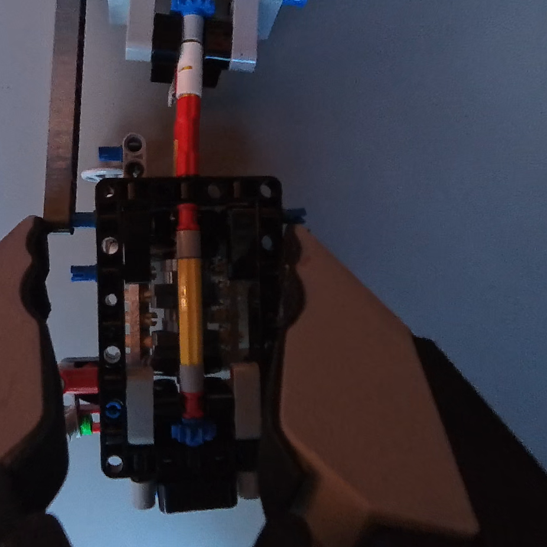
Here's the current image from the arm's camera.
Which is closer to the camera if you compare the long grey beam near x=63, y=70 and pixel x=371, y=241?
The long grey beam near x=63, y=70
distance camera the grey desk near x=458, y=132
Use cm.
20.4 centimetres
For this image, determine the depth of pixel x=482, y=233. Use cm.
20.6 centimetres
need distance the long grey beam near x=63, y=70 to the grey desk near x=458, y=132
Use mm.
149 millimetres
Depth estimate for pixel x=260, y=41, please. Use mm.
192 millimetres
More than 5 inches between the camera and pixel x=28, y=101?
Yes
